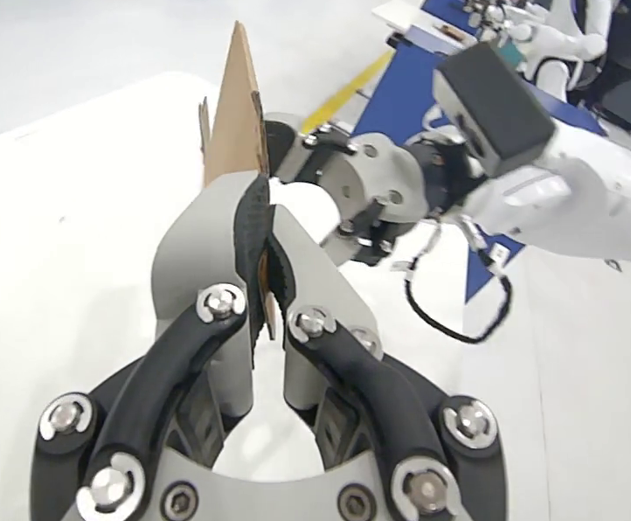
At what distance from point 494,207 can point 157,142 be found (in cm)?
42.9

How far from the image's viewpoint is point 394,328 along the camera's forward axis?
505 mm

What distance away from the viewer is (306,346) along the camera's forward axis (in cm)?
8.8

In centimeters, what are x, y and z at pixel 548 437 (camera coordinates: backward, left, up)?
(-147.8, -74.9, -56.8)

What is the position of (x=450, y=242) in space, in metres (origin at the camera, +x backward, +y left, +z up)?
(-0.687, -0.211, 0.029)

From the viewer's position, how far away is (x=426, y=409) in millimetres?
85

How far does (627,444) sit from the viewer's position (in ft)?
5.329

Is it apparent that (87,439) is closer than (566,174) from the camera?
Yes

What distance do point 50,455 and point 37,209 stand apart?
41.3cm

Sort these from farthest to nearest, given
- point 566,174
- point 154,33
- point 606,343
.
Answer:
1. point 154,33
2. point 606,343
3. point 566,174

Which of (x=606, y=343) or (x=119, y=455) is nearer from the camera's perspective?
(x=119, y=455)

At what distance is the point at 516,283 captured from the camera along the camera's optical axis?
2053mm

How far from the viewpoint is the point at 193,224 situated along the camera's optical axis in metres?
0.102

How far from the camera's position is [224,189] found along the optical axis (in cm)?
11.1

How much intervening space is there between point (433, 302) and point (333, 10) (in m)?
4.809

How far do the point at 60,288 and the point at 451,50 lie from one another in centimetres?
126.1

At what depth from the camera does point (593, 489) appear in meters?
1.409

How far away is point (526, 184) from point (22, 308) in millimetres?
424

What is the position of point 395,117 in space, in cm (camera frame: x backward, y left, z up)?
(-116.2, -22.4, 39.7)

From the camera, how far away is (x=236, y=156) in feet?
0.458

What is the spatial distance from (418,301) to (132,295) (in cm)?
34.8

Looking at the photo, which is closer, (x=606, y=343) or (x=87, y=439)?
(x=87, y=439)

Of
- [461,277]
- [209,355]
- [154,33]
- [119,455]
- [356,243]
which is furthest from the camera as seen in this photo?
[154,33]
